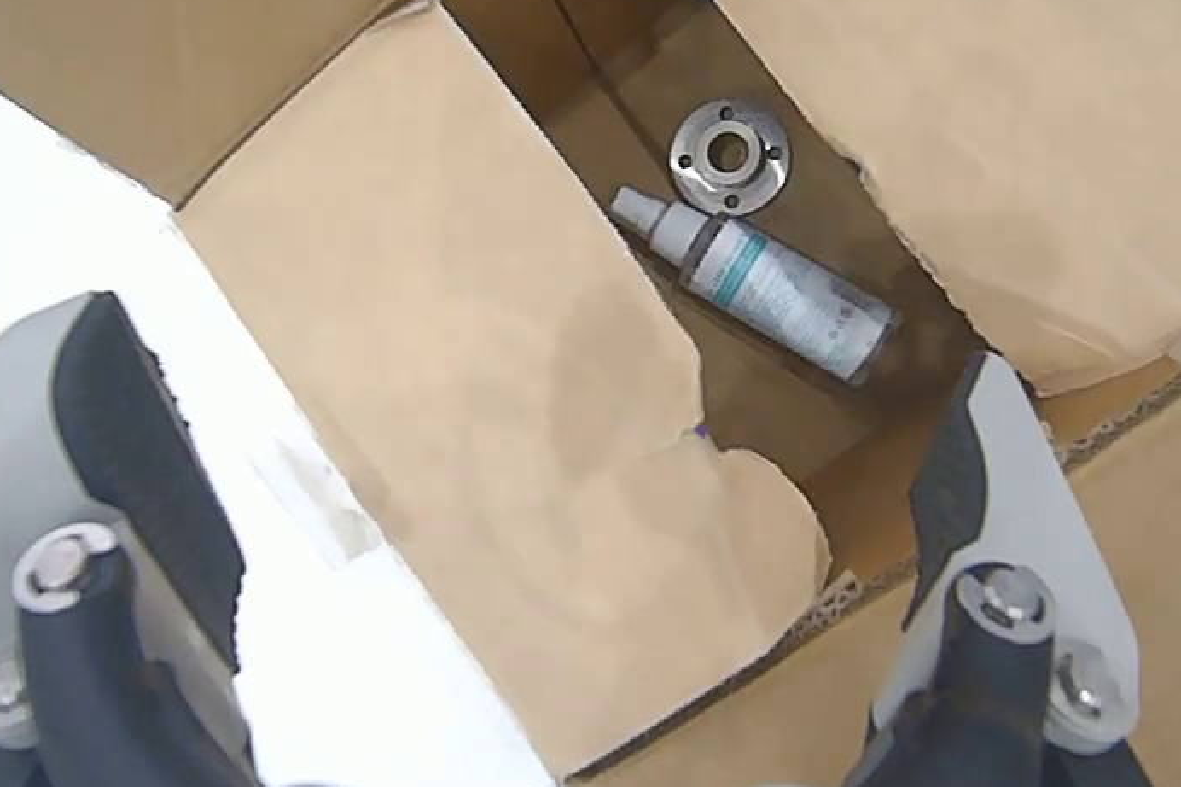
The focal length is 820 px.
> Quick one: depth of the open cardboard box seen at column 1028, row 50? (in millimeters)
around 238 mm
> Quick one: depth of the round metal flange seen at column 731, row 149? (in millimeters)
around 396 mm
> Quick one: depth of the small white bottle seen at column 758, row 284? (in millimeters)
around 361 mm
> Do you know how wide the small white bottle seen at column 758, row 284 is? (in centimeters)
around 4.0 cm
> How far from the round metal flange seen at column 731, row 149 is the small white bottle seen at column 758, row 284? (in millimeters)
around 75 mm
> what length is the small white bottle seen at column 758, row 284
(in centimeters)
around 13.8 cm
